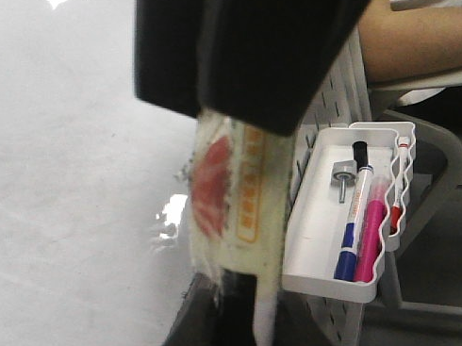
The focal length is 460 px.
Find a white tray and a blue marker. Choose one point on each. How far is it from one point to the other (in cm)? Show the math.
White tray: at (308, 269), depth ≈ 41.1 cm
Blue marker: at (353, 222), depth ≈ 42.6 cm
Difference in the image plane ≈ 5.9 cm
Depth difference = 42.6 − 41.1 = 1.5 cm
Total distance = √(difference in the image plane² + depth difference²) = √(5.9² + 1.5²) = 6.1 cm
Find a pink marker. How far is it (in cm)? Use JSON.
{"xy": [371, 236], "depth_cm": 40.7}
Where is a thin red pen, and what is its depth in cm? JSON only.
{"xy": [400, 189], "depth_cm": 46.7}
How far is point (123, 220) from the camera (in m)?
0.21
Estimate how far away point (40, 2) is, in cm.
25.2
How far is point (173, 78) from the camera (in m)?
0.10
